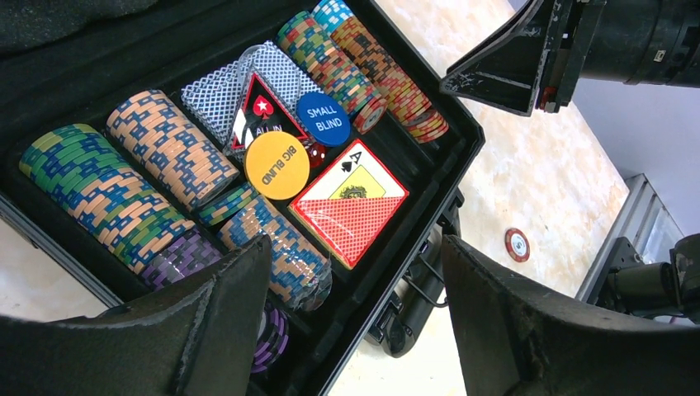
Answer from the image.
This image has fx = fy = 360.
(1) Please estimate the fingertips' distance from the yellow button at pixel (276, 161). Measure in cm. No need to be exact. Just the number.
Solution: 12
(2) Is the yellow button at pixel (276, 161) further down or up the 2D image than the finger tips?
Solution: up
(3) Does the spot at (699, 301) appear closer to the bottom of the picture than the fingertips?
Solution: yes
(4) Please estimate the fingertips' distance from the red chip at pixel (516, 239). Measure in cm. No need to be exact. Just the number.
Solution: 32
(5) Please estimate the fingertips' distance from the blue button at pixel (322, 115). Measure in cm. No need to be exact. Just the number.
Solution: 16
